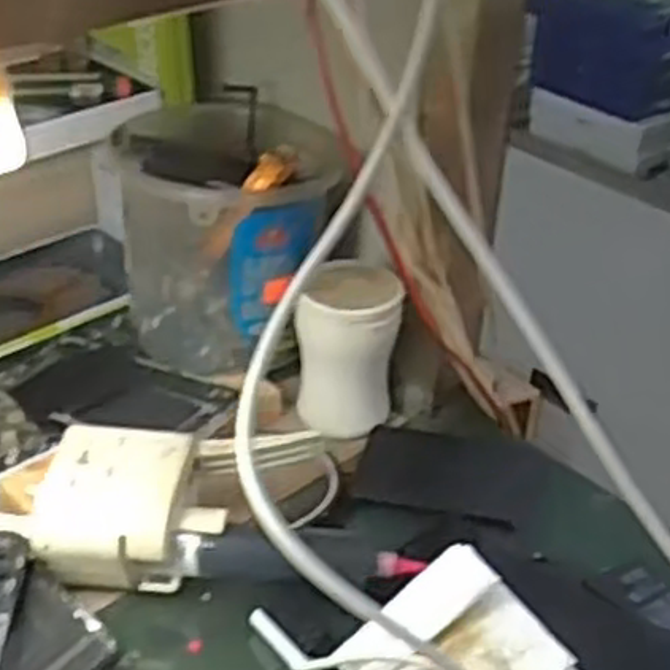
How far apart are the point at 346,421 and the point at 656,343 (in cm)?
75.5

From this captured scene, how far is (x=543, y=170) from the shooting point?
1.254m

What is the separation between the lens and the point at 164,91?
606 millimetres

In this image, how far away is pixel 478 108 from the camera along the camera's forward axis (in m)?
0.486

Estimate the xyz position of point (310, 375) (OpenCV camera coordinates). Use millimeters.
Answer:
(-13, 22, 562)

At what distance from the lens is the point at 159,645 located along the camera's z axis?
459mm

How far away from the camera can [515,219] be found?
129.9cm

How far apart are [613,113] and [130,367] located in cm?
76.1

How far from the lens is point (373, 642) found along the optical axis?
16.86 inches

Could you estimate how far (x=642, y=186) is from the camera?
117.8cm

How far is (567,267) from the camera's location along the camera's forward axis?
4.188 ft

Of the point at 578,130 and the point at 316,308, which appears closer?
the point at 316,308

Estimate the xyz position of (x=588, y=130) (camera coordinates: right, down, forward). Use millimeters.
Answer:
(283, -227, 1201)

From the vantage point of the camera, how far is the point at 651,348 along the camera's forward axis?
122.6cm

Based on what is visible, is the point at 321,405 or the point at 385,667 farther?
the point at 321,405

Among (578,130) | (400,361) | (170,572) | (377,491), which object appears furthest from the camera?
(578,130)

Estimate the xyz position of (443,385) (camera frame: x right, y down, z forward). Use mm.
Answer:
(58, 27, 561)

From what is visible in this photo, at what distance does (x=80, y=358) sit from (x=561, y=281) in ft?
2.653

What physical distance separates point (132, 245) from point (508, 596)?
0.275 m

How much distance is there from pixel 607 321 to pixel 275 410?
0.779 meters

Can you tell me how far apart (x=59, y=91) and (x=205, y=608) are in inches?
12.35

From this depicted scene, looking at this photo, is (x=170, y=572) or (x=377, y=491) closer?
(x=170, y=572)

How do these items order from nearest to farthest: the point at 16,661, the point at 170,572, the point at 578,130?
the point at 16,661
the point at 170,572
the point at 578,130
